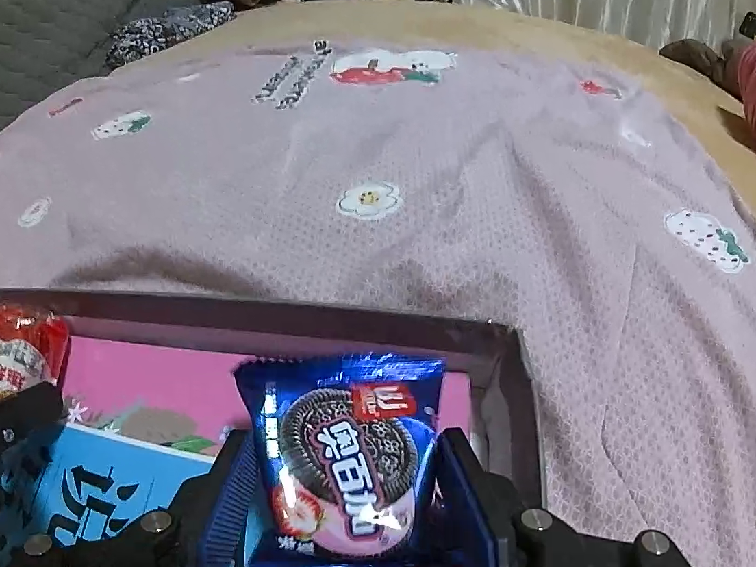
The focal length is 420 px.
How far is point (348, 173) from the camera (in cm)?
24.8
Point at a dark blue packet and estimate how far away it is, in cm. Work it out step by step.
Position in the image: (344, 431)
Opposite edges: (261, 473), (433, 462)
Apparent size = sqrt((433 - 261)**2 + (473 - 462)**2) = 172 px
True size ~ 4.6 cm
Depth = focal length * true size / apparent size = 420 * 4.6 / 172 = 11.2 cm
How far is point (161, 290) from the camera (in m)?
0.20
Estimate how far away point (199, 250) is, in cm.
21.0
